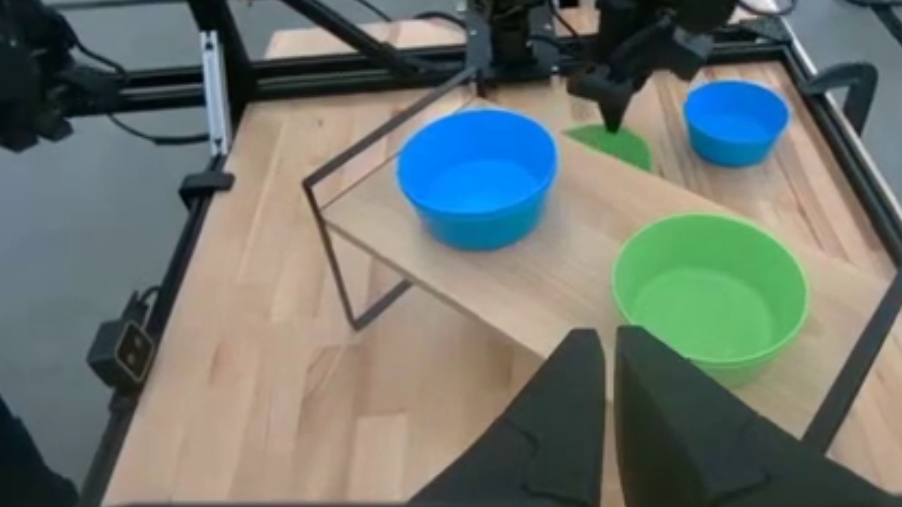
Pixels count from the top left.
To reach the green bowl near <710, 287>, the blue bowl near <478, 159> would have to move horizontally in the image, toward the right.
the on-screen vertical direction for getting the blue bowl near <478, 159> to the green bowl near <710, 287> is down
